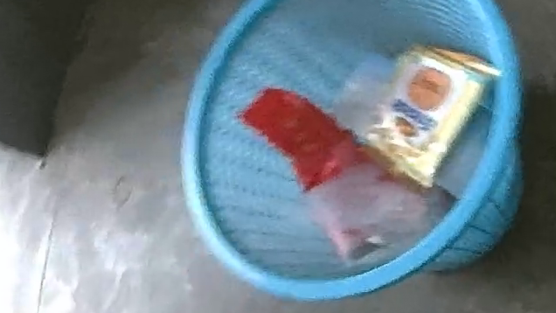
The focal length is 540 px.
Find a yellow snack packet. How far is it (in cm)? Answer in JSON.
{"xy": [440, 86], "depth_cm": 38.6}
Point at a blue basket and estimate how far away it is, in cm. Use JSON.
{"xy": [343, 7], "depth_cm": 42.1}
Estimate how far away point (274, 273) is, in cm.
33.7
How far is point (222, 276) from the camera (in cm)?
64.5
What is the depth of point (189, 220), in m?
0.699
